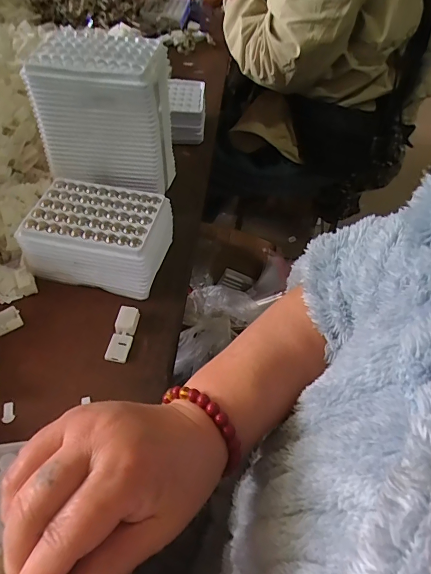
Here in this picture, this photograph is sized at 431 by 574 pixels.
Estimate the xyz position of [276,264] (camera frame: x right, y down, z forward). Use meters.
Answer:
(0.156, -0.059, 1.004)

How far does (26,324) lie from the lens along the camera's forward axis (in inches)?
15.07

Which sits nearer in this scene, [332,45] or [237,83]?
[332,45]

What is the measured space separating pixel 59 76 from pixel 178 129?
0.21 metres

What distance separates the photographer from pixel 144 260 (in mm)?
368

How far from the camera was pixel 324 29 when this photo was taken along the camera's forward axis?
27.08 inches

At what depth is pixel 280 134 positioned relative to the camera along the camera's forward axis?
2.931ft

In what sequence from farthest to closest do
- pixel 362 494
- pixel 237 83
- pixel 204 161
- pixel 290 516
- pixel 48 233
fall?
pixel 237 83 > pixel 204 161 > pixel 48 233 > pixel 290 516 > pixel 362 494

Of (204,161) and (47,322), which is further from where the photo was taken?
(204,161)

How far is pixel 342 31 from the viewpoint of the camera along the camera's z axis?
710 mm

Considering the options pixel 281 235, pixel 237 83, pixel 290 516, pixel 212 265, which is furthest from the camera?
pixel 281 235

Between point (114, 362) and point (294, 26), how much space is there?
2.178 ft

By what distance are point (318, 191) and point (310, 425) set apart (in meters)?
0.88

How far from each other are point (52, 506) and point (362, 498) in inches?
5.34

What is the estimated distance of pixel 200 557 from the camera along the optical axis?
0.33 metres

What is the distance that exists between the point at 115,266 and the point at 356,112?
0.70 m

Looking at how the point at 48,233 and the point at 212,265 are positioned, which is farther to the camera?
the point at 212,265

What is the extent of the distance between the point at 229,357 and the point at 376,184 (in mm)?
892

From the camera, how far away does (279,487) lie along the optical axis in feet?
0.72

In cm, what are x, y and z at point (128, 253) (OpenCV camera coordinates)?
(-8.1, -3.2, 36.6)

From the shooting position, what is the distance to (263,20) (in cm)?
72.0

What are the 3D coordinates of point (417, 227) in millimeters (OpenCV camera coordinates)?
(88, -26, 171)

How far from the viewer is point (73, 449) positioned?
7.08 inches
